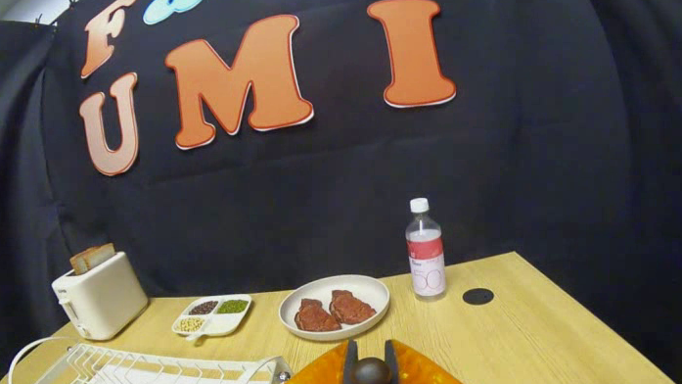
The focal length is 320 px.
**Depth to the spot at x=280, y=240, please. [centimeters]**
68.6 centimeters

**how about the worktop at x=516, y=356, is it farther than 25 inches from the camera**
no

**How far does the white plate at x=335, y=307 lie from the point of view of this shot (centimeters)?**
49.5 centimeters

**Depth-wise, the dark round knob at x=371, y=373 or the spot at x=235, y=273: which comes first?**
the dark round knob at x=371, y=373

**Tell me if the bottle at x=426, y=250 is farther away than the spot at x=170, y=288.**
no

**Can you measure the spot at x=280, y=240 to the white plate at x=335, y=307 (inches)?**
9.7 inches

